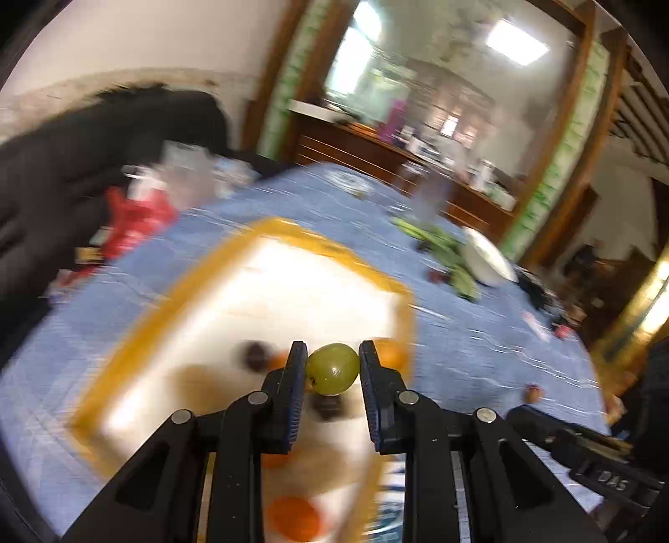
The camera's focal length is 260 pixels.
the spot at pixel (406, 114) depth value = 42.1 in.
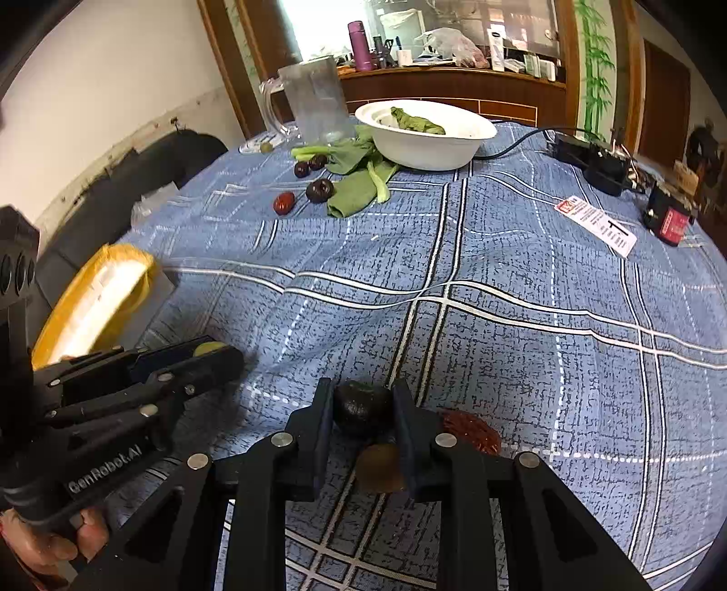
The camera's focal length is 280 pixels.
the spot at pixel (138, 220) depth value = 22.9 in.
